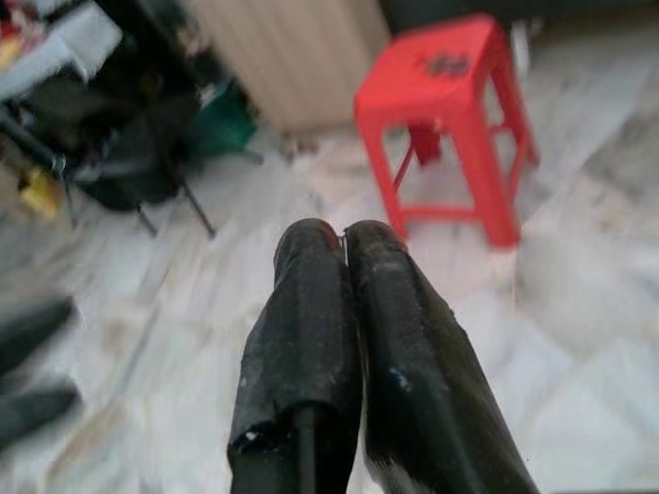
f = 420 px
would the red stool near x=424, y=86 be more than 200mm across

Yes.

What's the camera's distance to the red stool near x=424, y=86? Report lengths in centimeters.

Roughly 80.2cm.

